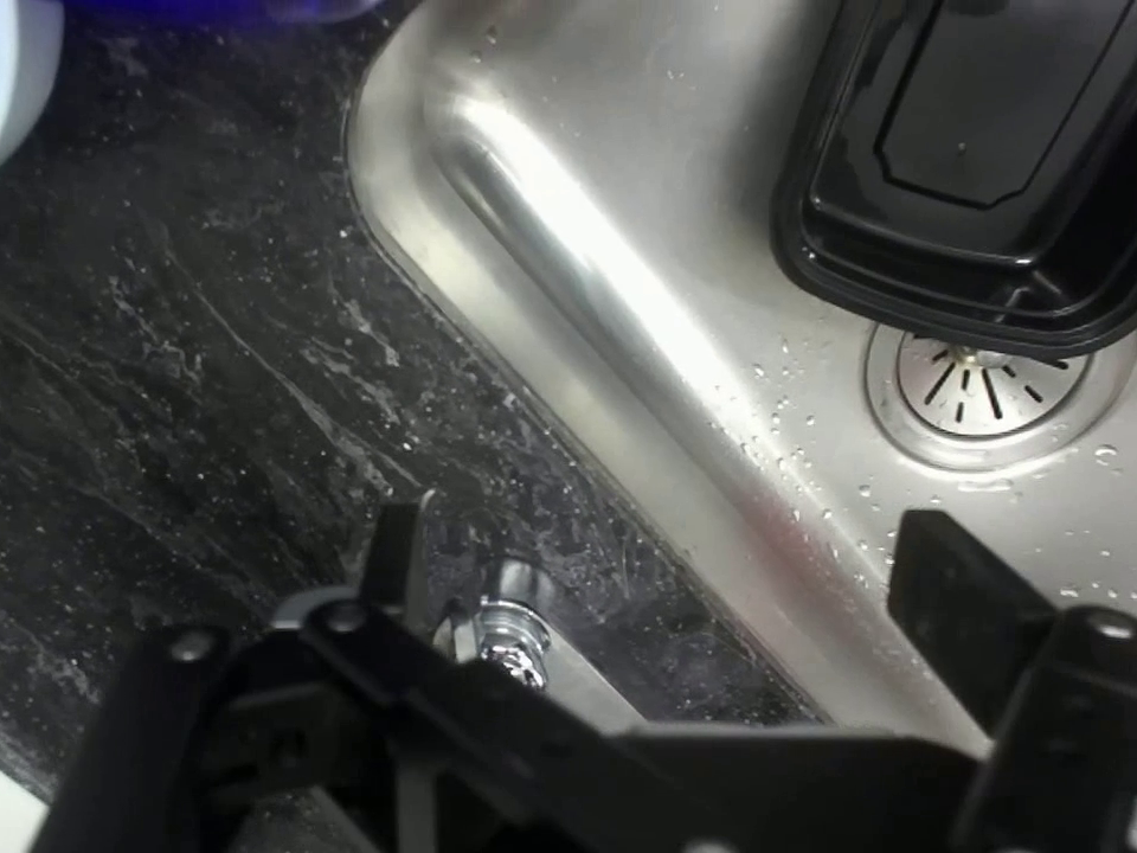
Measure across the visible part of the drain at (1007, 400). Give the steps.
Physical size ≈ 10.6 cm
Opposite edges: (869, 398), (1113, 403)
Size in pixels = sqrt((1113 - 869)^2 + (403 - 398)^2) = 244 px
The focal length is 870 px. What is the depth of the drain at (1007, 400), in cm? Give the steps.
Depth = focal length * physical size / size in pixels = 870 * 10.6 / 244 = 37.8 cm
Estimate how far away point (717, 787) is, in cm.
8.8
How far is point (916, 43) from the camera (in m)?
0.332
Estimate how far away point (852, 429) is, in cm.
40.8
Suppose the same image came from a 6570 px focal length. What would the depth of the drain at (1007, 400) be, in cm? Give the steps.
Depth = focal length * physical size / size in pixels = 6570 * 10.6 / 244 = 285.4 cm
